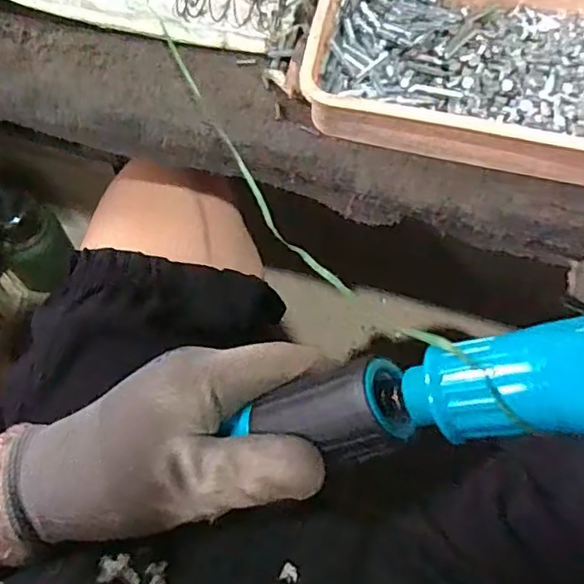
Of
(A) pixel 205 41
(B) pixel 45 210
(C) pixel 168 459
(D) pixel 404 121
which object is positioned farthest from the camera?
(B) pixel 45 210

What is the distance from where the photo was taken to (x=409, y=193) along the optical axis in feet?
1.160

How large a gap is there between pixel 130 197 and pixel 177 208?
0.045 m

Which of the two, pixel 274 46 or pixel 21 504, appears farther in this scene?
pixel 274 46

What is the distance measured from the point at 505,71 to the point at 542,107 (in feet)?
0.111

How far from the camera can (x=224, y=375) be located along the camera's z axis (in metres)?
0.255

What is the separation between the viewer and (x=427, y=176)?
354 mm

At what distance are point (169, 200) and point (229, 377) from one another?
0.854ft

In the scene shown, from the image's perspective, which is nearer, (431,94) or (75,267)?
(431,94)

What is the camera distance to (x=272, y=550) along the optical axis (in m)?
0.301

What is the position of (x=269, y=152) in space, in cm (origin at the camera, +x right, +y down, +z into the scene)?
(-1.4, -8.6, 35.2)

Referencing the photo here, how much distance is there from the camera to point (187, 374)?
0.255 meters

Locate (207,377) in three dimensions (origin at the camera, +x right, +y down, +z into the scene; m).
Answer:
(-0.037, 0.036, 0.254)

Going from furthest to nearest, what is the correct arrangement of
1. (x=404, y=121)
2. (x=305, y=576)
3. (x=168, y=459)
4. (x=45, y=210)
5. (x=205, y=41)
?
(x=45, y=210) > (x=205, y=41) > (x=404, y=121) > (x=305, y=576) > (x=168, y=459)

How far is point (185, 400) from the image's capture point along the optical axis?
25.1cm

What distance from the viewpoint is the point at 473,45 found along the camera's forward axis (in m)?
0.376

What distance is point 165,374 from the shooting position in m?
0.258

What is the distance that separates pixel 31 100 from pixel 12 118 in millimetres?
20

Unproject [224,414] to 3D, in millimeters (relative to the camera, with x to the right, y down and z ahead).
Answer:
(-30, 52, 260)

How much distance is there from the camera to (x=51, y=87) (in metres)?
0.362

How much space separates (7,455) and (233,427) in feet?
0.330

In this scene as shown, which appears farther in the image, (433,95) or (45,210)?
(45,210)

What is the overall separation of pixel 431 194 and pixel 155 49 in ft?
0.660
